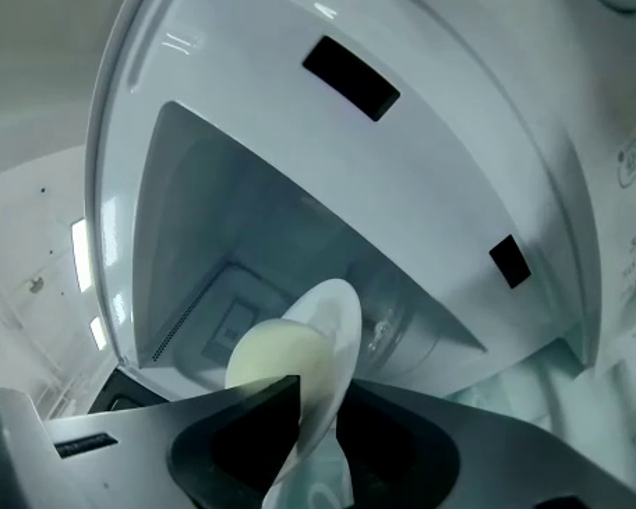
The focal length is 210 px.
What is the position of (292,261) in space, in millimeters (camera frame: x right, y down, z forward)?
(-48, 13, 390)

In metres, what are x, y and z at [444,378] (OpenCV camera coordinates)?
(0.076, 0.074, 0.102)

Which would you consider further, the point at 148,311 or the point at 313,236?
the point at 313,236

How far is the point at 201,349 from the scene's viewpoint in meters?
0.272

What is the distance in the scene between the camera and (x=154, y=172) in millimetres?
73

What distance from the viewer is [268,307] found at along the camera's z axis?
397 millimetres

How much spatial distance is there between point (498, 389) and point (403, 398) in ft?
0.316

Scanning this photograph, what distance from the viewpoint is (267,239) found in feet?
1.219

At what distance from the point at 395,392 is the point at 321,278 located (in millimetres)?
325

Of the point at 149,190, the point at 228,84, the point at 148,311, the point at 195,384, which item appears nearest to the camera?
the point at 228,84

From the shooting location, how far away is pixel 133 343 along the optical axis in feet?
0.485

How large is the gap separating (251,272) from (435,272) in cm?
38.3

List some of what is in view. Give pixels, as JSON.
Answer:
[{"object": "plate", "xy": [332, 332]}]

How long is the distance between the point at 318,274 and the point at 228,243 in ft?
0.564

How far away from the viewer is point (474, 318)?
71 mm

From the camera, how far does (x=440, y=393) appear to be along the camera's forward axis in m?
0.112

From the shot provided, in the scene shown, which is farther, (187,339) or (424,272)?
(187,339)

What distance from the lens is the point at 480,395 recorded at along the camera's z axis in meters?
0.102
